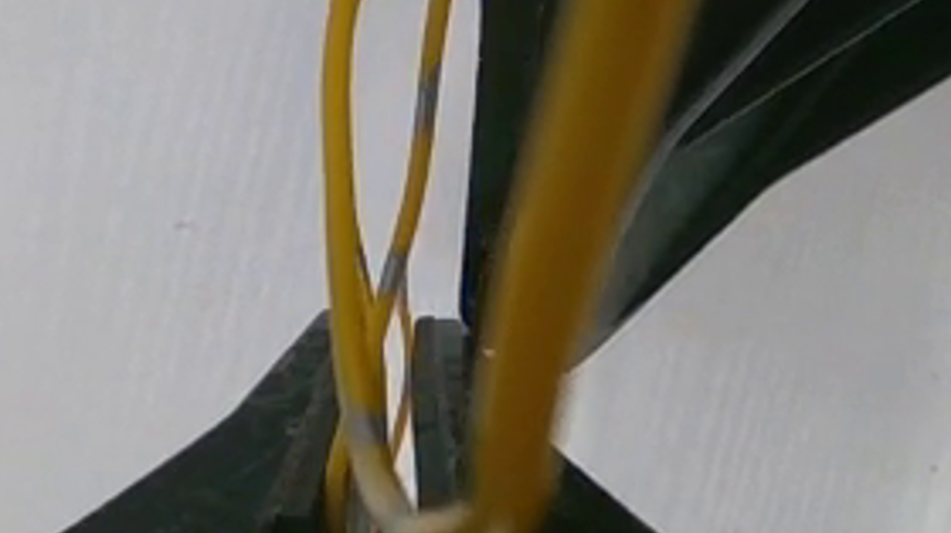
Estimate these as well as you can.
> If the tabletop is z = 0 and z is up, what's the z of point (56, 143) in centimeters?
It's 0.0 centimeters up.
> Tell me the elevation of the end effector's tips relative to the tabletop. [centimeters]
The tips are 13.1 centimeters up.
